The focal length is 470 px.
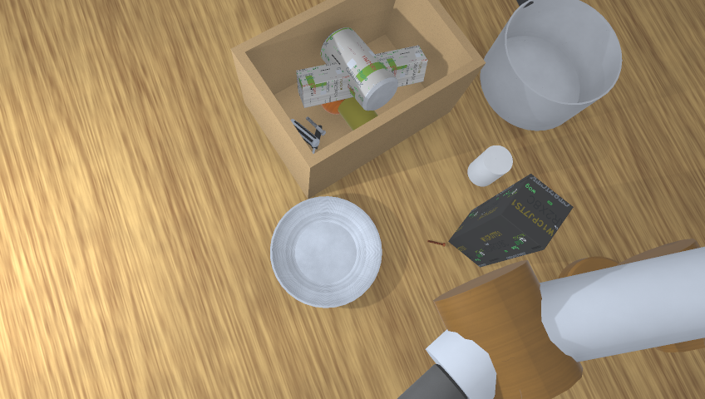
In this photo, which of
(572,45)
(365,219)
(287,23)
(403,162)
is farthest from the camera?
(572,45)

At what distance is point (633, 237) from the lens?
828 mm

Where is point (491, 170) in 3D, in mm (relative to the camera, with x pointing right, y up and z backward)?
(220, 45, -750)

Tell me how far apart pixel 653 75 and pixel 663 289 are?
2.172ft

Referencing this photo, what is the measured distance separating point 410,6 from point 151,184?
1.637 ft

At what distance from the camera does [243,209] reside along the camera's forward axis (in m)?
0.765

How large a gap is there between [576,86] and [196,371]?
2.684ft

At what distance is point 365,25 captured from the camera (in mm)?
789

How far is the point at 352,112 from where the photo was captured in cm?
74.2

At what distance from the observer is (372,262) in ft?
2.459

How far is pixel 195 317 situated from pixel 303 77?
39.5 centimetres

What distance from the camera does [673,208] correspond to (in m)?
0.850

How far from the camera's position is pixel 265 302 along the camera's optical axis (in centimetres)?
73.5

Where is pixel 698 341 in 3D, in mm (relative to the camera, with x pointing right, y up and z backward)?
(413, -169, -565)

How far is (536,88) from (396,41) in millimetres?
274

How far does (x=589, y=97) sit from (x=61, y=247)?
90.3 centimetres

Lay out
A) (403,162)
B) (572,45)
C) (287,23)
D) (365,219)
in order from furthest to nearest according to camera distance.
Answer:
1. (572,45)
2. (403,162)
3. (365,219)
4. (287,23)

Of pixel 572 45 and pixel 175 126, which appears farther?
pixel 572 45

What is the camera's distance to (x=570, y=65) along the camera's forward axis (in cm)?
89.4

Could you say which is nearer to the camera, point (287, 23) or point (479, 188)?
point (287, 23)

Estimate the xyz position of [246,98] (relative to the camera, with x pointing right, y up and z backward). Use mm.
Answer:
(-171, 163, -763)

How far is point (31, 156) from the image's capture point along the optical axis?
0.749 meters
